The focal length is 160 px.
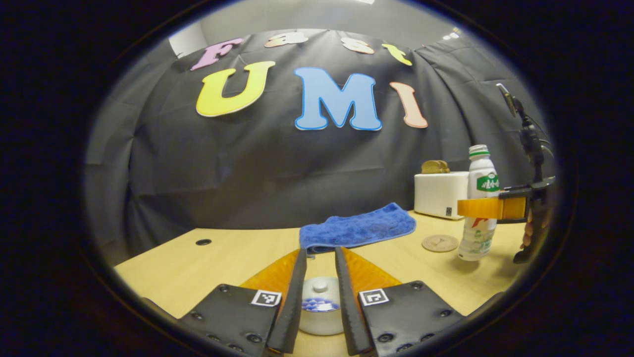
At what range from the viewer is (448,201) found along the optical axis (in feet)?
1.298

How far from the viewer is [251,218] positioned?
538 mm

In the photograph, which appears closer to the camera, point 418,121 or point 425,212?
point 425,212

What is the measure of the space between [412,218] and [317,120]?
19.80 inches

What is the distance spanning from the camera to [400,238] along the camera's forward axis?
373 mm

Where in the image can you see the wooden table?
(208, 267)

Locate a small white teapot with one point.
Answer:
(320, 309)

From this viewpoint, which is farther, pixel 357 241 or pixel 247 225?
pixel 247 225

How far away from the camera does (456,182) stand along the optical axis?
35.7 centimetres

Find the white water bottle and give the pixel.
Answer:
(479,237)

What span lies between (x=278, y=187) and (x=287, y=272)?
469 mm

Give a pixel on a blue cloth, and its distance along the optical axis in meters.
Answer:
(357, 229), 0.419 meters

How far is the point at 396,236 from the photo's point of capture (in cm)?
38.4

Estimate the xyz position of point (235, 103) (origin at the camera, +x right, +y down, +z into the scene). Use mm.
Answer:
(-320, -331, 469)

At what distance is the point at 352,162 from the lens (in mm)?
577

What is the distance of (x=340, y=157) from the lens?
56.8 centimetres

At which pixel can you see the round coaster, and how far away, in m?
(440, 243), 0.275 m

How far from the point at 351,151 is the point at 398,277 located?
1.592 feet

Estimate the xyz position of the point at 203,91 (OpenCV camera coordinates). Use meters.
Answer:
(-0.505, -0.440, 0.433)

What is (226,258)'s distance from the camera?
0.306m

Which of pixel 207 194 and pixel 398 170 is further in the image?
pixel 398 170

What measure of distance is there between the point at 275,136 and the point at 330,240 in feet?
1.379
